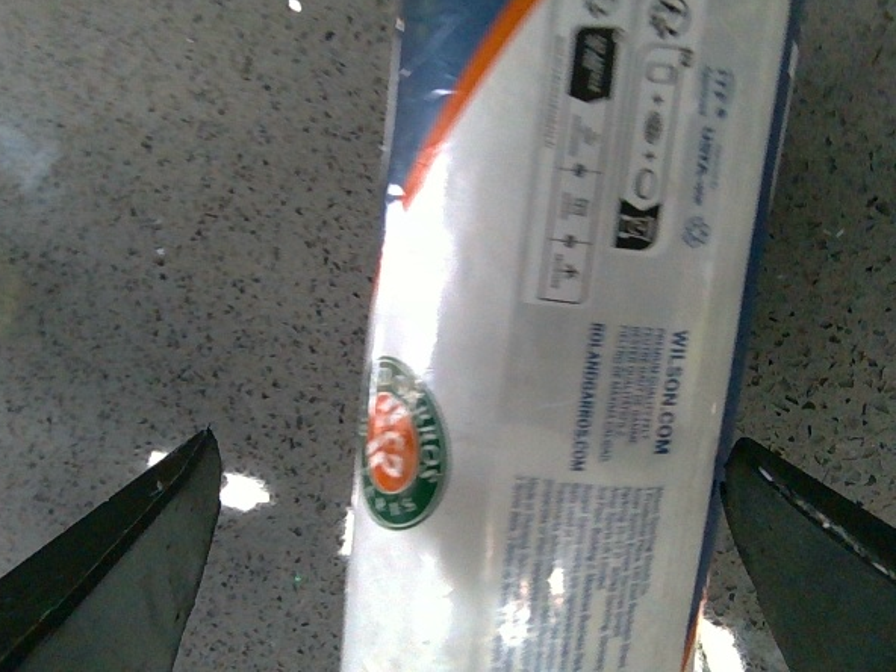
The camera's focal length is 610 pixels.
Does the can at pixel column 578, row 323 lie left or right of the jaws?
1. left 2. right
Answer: 2
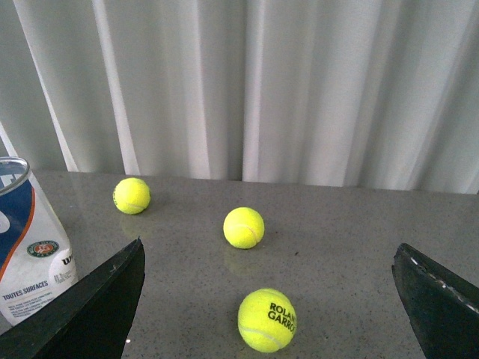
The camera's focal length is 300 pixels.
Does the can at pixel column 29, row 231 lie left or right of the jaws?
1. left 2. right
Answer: 1
